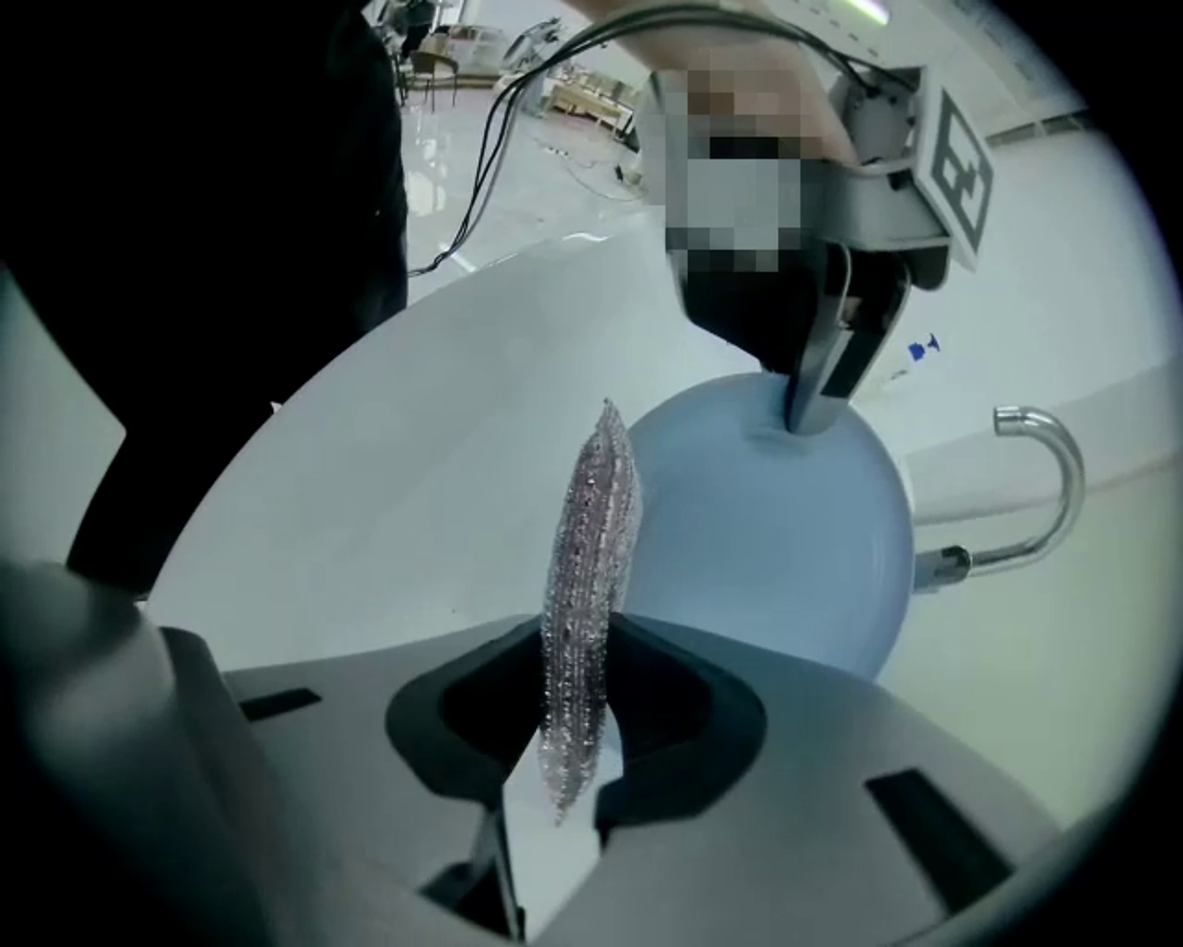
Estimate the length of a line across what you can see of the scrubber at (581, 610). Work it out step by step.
Actual size ≈ 2.2 cm
Edge pixels: (543, 604), (611, 616)
Apparent size = √((611 − 543)² + (616 − 604)²) = 69 px
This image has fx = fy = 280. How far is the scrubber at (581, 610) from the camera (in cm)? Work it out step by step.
Depth = focal length × actual size ÷ apparent size = 280 × 2.2 ÷ 69 = 8.9 cm
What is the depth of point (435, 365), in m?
0.176
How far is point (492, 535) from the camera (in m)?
0.215
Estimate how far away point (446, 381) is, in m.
0.186
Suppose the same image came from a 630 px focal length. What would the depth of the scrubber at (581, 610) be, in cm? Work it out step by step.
Depth = focal length × actual size ÷ apparent size = 630 × 2.2 ÷ 69 = 20.1 cm
